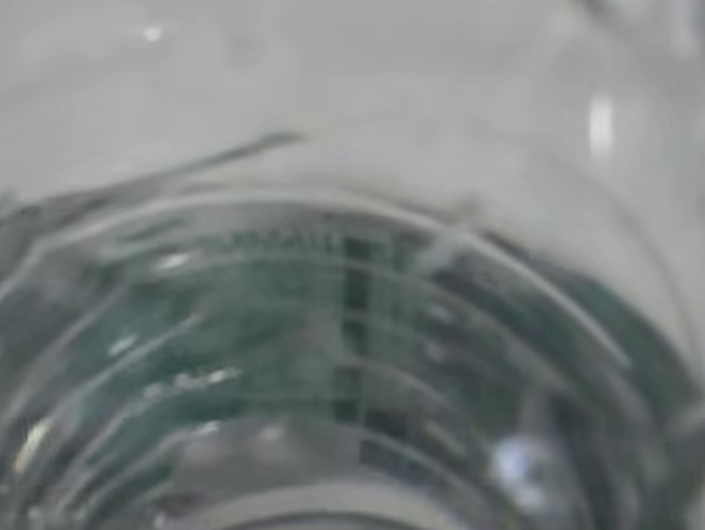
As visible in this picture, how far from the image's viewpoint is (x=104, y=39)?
1.100 ft

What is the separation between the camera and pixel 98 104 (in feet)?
0.985

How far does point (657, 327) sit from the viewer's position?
0.254 metres

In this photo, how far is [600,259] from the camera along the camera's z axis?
274mm

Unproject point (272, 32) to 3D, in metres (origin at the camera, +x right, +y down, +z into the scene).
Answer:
(-0.028, -0.081, 0.360)

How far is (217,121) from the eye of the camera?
303 millimetres

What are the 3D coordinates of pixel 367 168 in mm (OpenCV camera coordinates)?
(4, -27, 293)

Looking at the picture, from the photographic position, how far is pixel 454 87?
0.346 meters

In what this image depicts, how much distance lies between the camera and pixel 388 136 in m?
0.311

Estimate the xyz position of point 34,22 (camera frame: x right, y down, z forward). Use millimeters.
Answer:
(-106, -81, 338)

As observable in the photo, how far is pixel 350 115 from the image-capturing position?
0.319 meters

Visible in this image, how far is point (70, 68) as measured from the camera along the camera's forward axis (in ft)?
1.031

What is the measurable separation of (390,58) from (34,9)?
0.404ft
